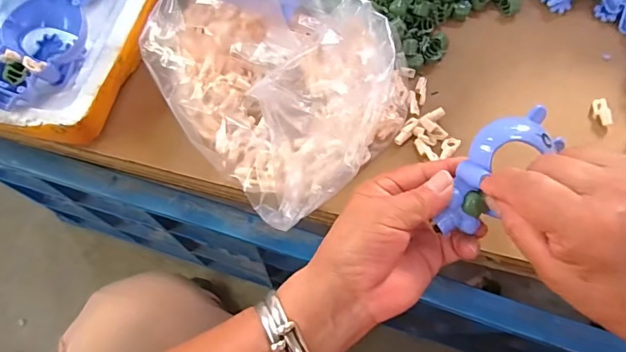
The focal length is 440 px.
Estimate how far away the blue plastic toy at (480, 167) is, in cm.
28.4
